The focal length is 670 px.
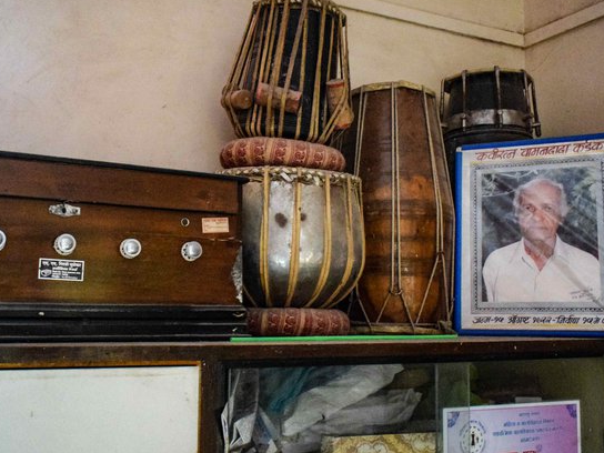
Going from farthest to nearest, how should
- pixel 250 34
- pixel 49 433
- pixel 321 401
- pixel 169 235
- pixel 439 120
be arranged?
pixel 439 120, pixel 250 34, pixel 321 401, pixel 169 235, pixel 49 433

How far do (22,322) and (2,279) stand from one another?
76mm

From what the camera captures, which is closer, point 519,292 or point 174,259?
point 174,259

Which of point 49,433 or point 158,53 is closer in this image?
point 49,433

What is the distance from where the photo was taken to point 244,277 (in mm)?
1446

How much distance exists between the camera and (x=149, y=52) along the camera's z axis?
1.81 metres

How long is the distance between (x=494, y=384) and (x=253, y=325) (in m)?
0.58

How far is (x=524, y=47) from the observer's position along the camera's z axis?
249cm

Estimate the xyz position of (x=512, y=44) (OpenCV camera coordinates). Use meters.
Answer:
(0.75, -0.65, 2.48)

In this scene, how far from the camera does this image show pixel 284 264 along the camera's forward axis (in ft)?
4.71

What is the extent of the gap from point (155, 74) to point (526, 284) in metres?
1.11

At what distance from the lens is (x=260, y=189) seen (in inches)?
57.1

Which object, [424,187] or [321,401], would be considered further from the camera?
[424,187]

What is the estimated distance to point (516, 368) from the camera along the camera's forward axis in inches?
63.2

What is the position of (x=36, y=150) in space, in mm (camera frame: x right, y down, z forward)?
(-671, -192, 1650)

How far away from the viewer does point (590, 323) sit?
1.66 m

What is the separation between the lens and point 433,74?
7.56 feet

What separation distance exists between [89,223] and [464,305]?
3.44 ft

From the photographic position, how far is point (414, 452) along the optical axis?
1.40 metres

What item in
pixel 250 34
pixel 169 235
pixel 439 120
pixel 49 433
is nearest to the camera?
pixel 49 433

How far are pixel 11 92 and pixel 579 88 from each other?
1.74 metres

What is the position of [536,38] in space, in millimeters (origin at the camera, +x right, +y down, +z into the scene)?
(819, -660, 2446)

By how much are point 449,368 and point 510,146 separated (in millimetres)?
677
